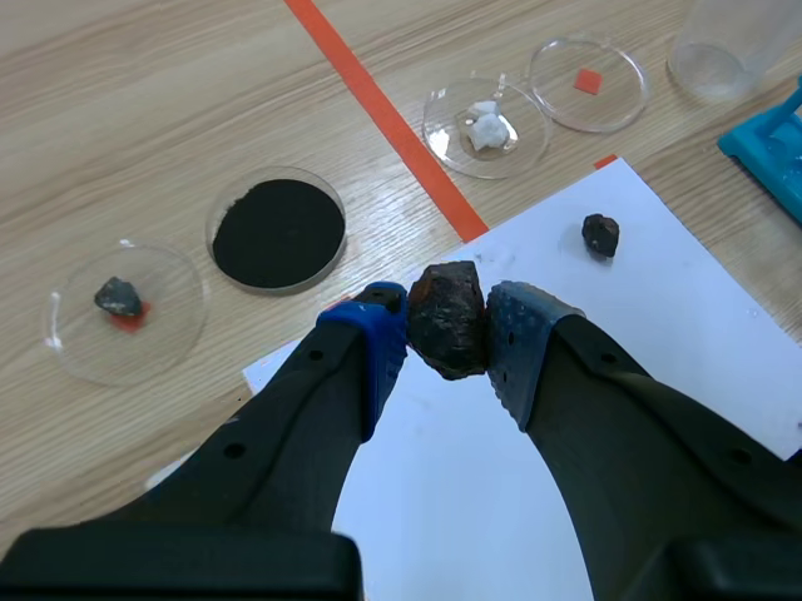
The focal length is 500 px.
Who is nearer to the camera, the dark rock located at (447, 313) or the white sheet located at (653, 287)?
dark rock
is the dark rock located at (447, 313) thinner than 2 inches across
Yes
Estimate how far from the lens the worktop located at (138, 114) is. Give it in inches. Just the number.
13.8
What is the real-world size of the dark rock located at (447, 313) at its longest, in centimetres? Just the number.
3.4
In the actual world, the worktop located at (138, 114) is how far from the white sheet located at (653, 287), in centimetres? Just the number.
37.6
